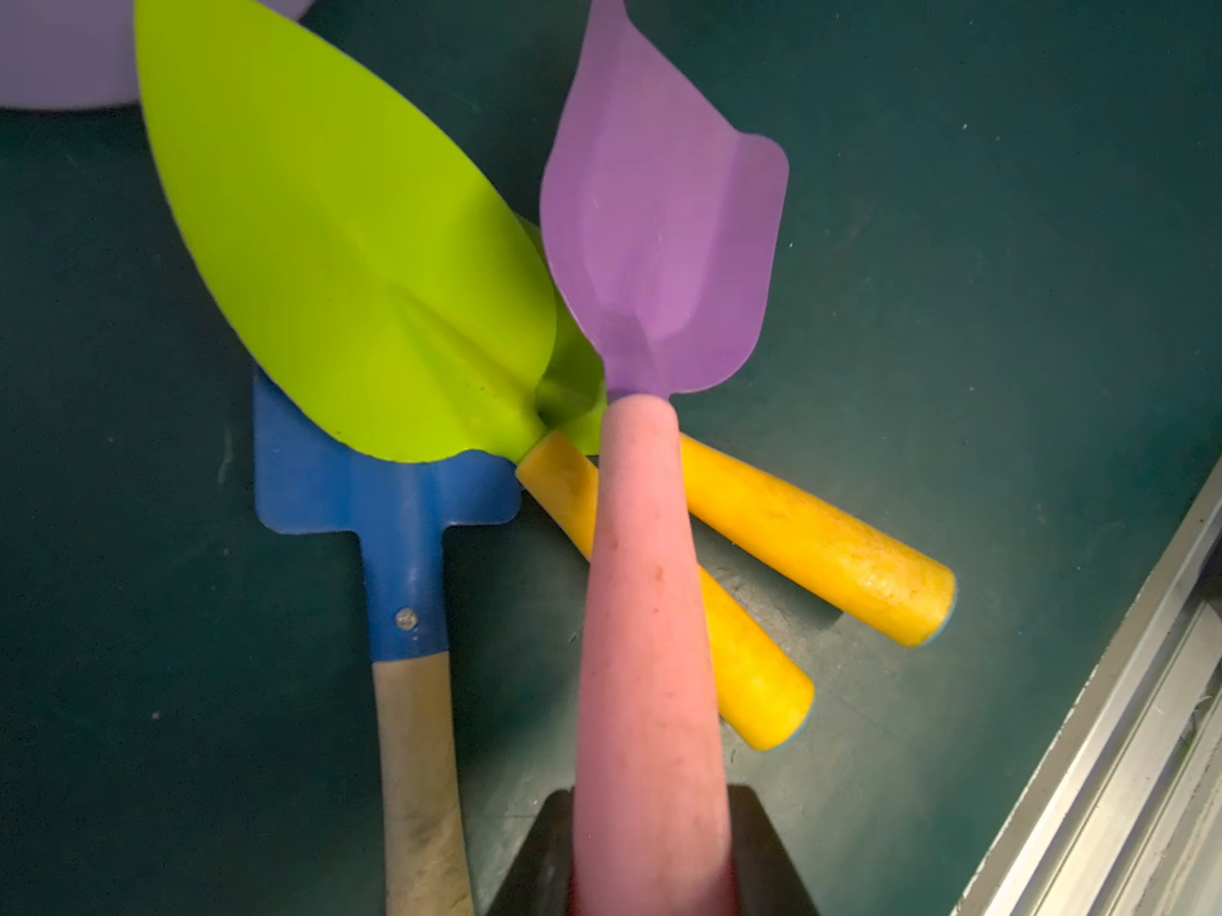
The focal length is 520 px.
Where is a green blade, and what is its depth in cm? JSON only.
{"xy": [376, 275], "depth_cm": 12.5}
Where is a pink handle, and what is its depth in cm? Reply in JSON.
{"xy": [654, 870], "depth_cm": 6.7}
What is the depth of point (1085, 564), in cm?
21.0
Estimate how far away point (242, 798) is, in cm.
12.7
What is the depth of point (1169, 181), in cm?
24.2
